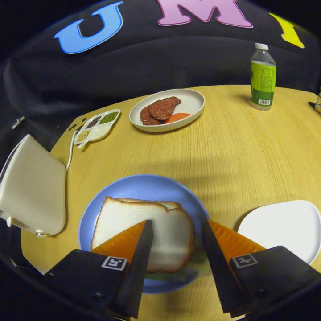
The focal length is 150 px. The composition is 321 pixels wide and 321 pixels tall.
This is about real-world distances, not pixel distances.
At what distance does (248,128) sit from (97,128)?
1.361 feet

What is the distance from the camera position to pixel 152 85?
51.0cm

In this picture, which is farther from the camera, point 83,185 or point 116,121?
point 116,121

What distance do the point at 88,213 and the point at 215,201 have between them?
19.6 cm

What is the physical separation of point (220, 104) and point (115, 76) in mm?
430

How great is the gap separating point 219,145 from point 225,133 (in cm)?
3.8

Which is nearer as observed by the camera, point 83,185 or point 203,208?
point 203,208

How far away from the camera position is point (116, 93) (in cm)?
55.7

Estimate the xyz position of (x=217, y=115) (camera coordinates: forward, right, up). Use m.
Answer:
(0.315, 0.132, 0.126)

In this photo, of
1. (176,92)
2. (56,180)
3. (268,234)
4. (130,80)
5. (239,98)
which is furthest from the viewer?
(130,80)

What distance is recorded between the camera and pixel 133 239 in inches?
4.26

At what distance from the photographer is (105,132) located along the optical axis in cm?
38.5

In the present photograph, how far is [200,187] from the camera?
21.2 centimetres

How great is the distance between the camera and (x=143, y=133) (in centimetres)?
34.4

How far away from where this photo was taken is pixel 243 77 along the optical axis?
0.41m

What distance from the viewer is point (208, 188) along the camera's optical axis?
0.680 feet

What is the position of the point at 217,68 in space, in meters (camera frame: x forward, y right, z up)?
(0.403, 0.192, 0.395)
